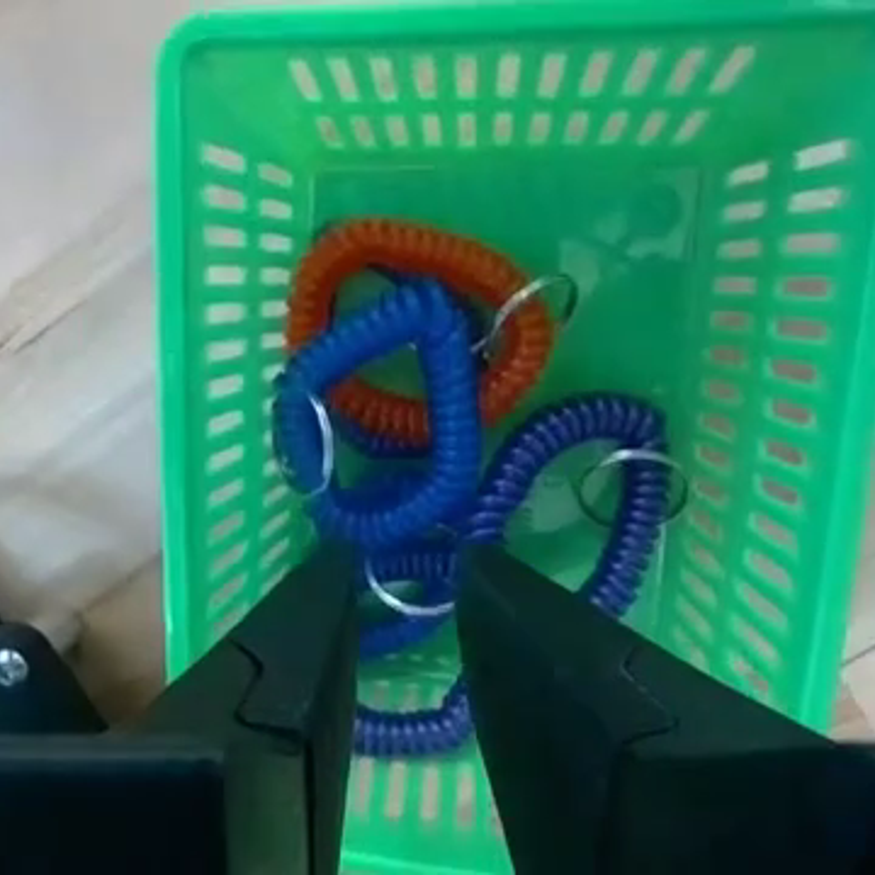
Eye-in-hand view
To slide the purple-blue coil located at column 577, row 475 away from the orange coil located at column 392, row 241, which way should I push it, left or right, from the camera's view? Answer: Right.
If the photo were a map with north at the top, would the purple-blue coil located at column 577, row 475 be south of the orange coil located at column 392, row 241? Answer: Yes.
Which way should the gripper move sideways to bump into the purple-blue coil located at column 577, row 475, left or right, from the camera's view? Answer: Right.
